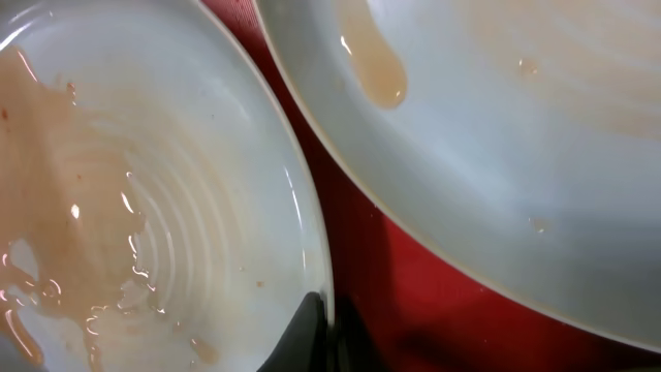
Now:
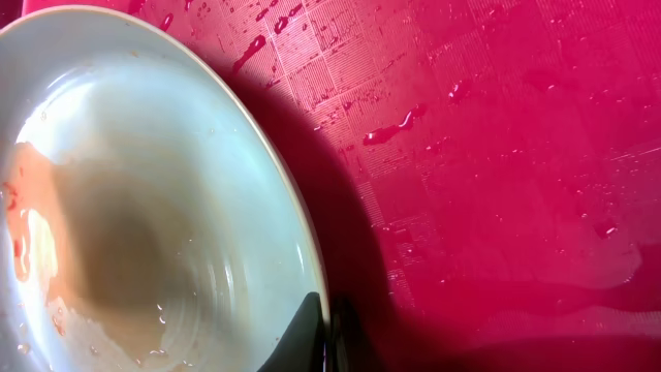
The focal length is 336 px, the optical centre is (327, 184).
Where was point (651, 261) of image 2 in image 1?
out of view
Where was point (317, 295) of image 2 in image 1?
on the gripper
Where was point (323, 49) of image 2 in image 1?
out of view
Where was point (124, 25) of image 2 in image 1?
out of view
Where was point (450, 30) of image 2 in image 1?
out of view
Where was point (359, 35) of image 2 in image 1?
out of view
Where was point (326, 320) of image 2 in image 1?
on the gripper
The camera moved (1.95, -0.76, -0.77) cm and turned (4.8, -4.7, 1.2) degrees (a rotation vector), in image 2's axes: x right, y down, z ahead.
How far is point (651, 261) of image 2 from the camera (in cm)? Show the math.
In image 1: out of view, so can't triangulate
Depth ≈ 7.0 cm
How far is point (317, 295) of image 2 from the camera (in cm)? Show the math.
In image 1: it moves with the camera, so can't triangulate
Depth ≈ 8.8 cm
